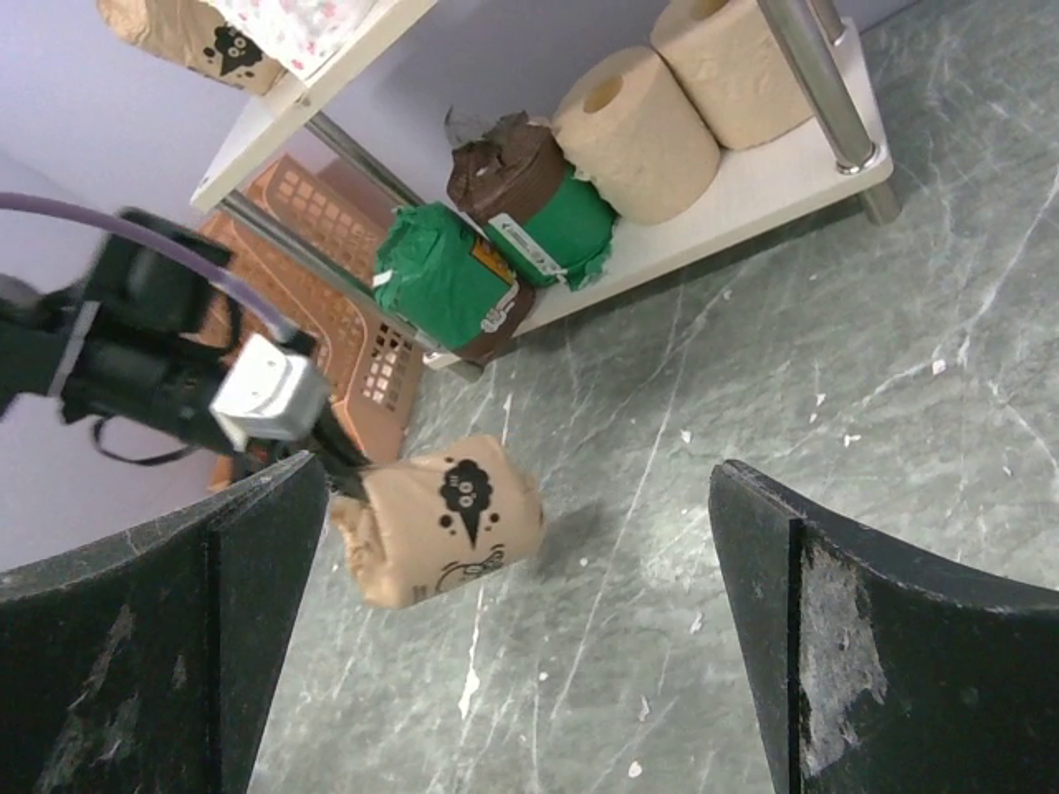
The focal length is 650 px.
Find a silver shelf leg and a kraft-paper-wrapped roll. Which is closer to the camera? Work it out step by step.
Silver shelf leg: pixel (833, 119), depth ≈ 44.2 cm
Kraft-paper-wrapped roll: pixel (626, 124), depth ≈ 51.7 cm
Depths: 44.2 < 51.7
Closer: silver shelf leg
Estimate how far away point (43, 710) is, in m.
0.06
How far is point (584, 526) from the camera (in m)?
0.56
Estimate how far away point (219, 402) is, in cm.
36.6
